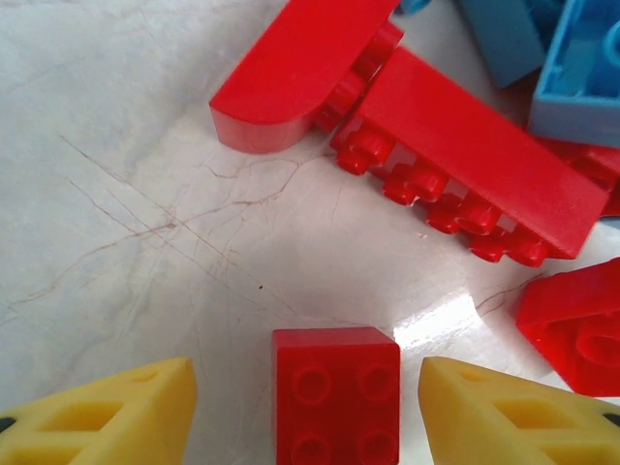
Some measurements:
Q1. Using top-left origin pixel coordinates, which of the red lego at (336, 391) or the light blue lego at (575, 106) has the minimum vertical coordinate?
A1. the light blue lego

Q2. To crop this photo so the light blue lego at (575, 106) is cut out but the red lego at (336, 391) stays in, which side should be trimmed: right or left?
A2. right

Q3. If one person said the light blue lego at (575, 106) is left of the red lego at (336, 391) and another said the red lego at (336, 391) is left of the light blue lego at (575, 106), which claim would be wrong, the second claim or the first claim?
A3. the first claim

